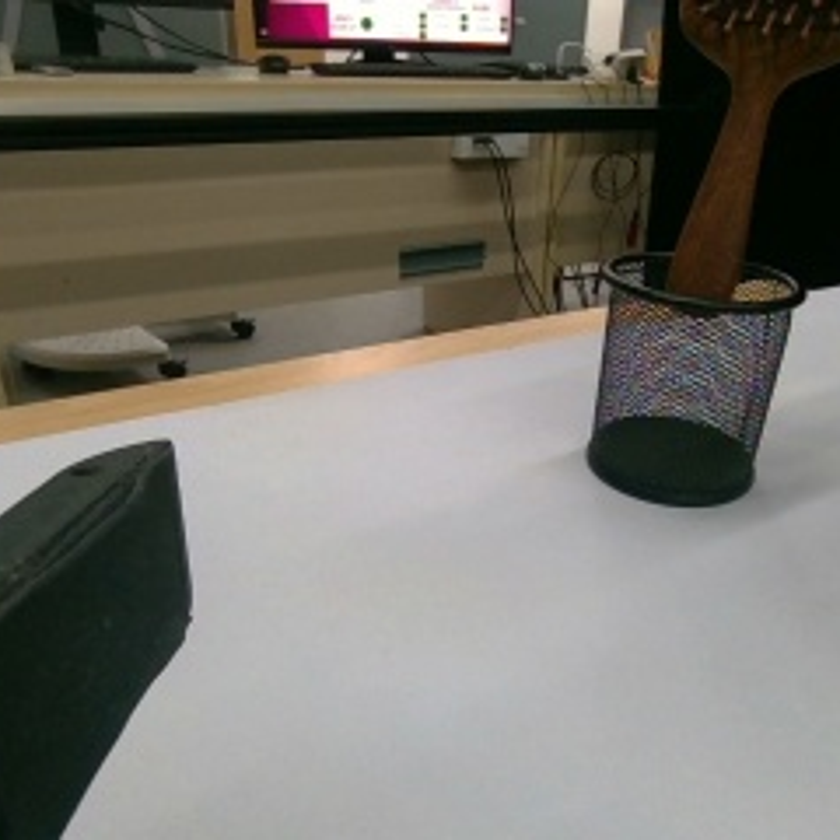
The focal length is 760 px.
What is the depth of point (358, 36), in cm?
166.5
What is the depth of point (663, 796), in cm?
21.1
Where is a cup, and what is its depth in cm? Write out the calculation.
Position in the image: (694, 351)
Edge pixels: (599, 371), (773, 391)
Size in pixels = sqrt((773 - 599)^2 + (391 - 371)^2) = 175 px
Actual size: about 7.7 cm
Depth = focal length * actual size / size in pixels = 760 * 7.7 / 175 = 33.4 cm
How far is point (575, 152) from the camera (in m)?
1.67
